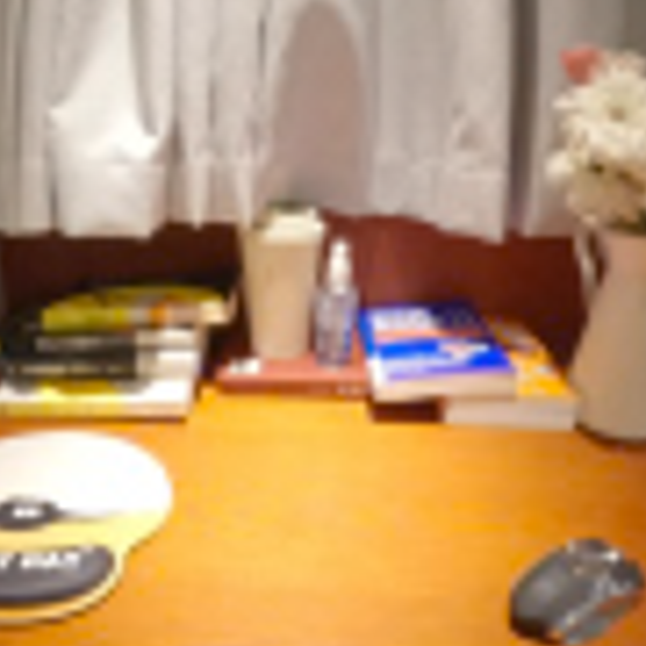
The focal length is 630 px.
How far from the camera would you say the grey mouse is in cm? A rough figure will do.
about 36 centimeters
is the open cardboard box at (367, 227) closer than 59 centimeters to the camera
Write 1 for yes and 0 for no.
I don't see any open cardboard box in this image.
Which one is more distant from the lens: the point at (369, 635) or the point at (391, 254)?
the point at (391, 254)
Give the pixel coordinates of a wooden desk.
(319, 613)
